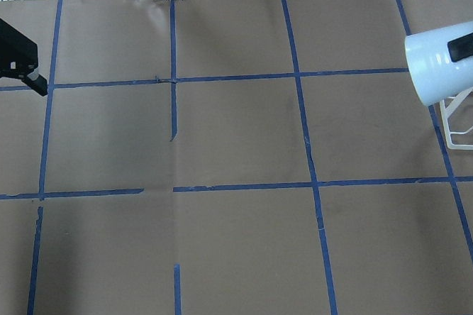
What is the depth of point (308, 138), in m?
0.909
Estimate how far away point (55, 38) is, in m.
1.044
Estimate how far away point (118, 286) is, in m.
0.819
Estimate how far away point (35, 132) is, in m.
0.949
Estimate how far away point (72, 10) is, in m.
1.075
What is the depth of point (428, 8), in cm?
102.5
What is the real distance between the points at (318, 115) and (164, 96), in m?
0.295
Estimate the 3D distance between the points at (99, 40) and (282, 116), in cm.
41.2
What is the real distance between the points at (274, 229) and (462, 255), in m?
0.303
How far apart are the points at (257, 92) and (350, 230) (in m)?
0.317
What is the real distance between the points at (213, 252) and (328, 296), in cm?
19.6
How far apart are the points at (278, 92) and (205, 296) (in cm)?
42.1
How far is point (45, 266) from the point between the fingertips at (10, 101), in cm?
34.8
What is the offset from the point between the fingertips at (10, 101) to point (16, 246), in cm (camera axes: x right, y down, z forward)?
-7.8, 19.6, 28.3
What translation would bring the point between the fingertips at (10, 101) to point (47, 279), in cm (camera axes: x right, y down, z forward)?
-1.8, 24.9, 25.4
